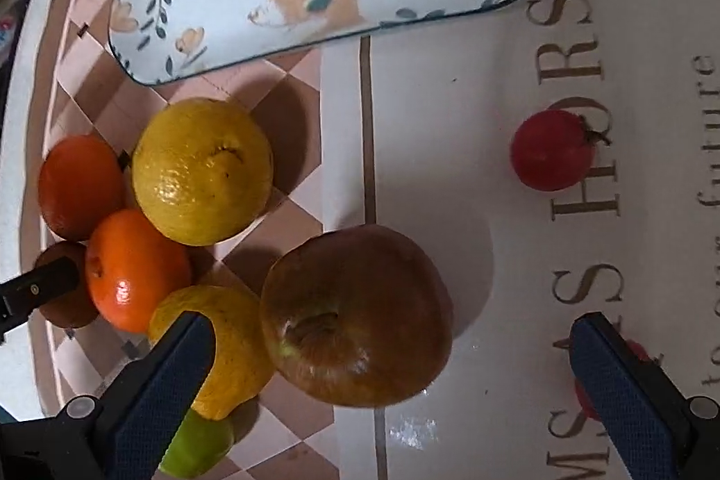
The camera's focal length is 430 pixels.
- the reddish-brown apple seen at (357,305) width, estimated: 6.1 centimetres
